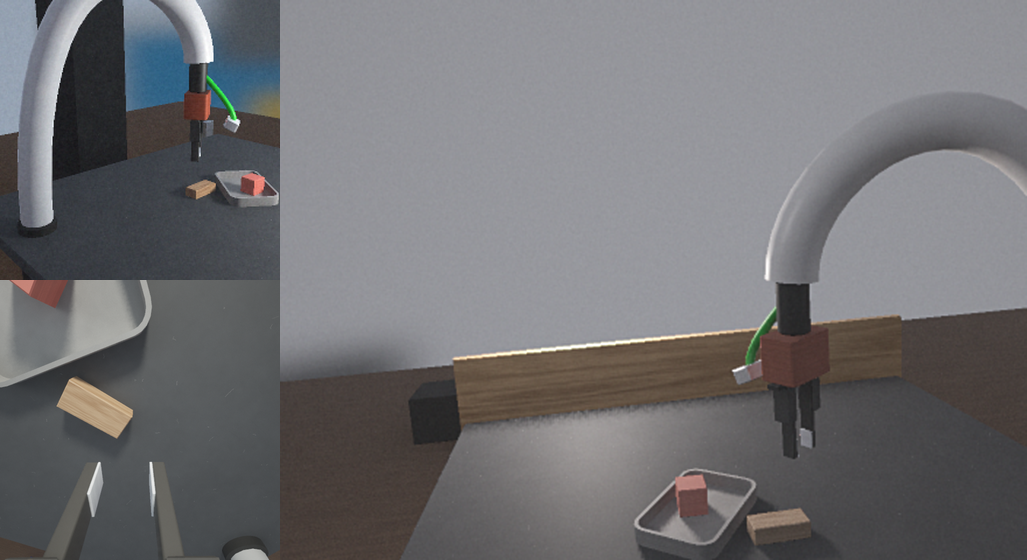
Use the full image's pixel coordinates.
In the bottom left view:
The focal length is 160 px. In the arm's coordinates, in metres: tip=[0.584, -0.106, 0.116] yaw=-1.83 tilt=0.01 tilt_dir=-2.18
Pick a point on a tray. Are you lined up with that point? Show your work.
Tray: at (67, 324)
Going straight down, the gripper lands at: (130, 419)
Gap right in the picture ≈ -0.065 m
Gap up in the picture ≈ 0.102 m
Picture right, in the arm's axes = (cos(yaw), sin(yaw)) = (cos(-1.83), sin(-1.83)) = (-0.256, -0.967)
Picture up, in the arm's axes = (-sin(yaw), cos(yaw)) = (0.967, -0.256)
Move = gap right * picture right + gap up * picture up = -0.065 * (-0.256, -0.967) + 0.102 * (0.967, -0.256) = (0.115, 0.037) m
New position = tip + move = (0.584, -0.106) + (0.115, 0.037) = (0.699, -0.069) m
Distance to move = sqrt(0.115^2 + 0.037^2) = 0.121 m
Lined up (within 0.02 m)? 0.121 >= 0.02, so no
